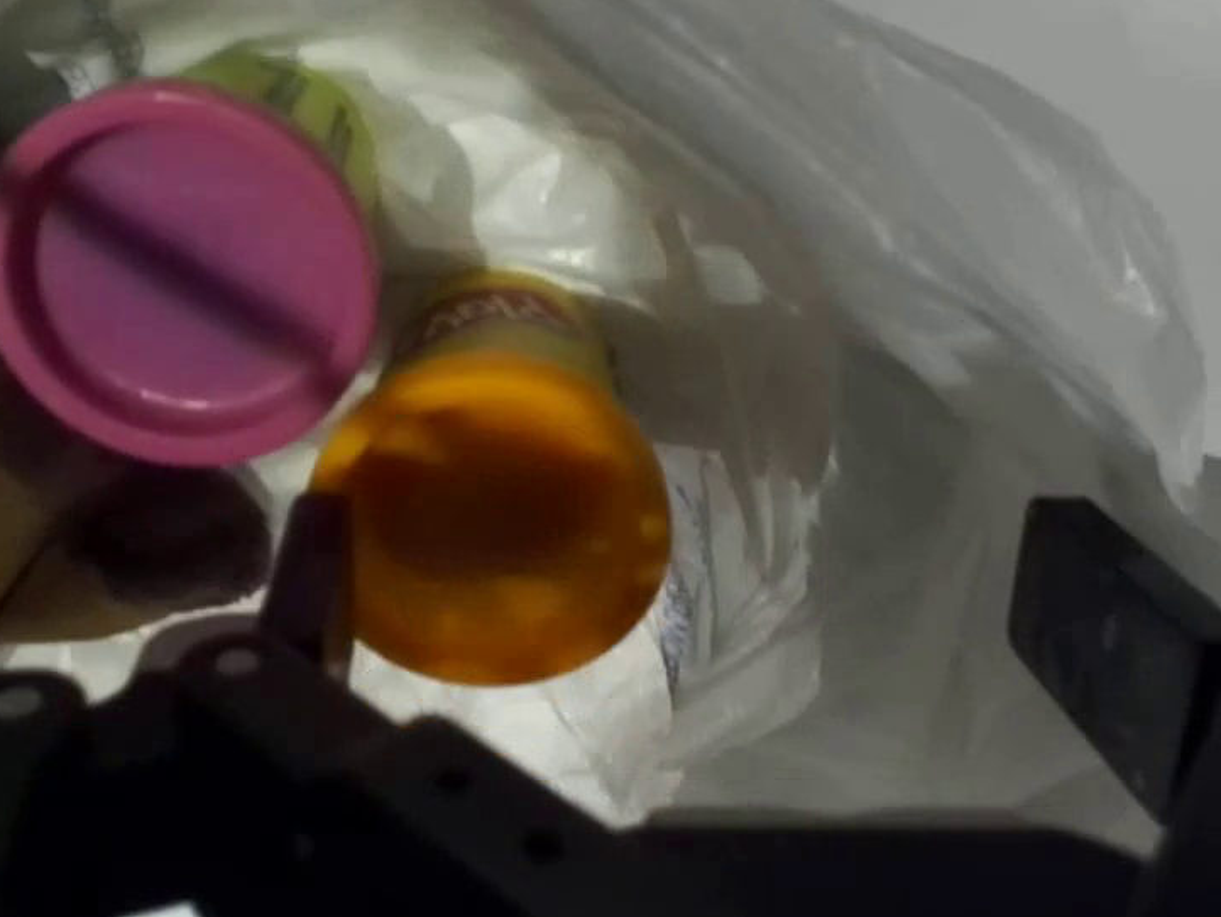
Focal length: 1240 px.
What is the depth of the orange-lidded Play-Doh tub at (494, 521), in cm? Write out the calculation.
True size ≈ 5.1 cm
Opposite edges: (446, 334), (544, 681)
Size in pixels = √((544 - 446)² + (681 - 334)²) = 361 px
Depth = focal length × true size / size in pixels = 1240 × 5.1 / 361 = 17.5 cm
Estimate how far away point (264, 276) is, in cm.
15.9
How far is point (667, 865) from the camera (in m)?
0.080
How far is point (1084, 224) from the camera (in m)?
0.183
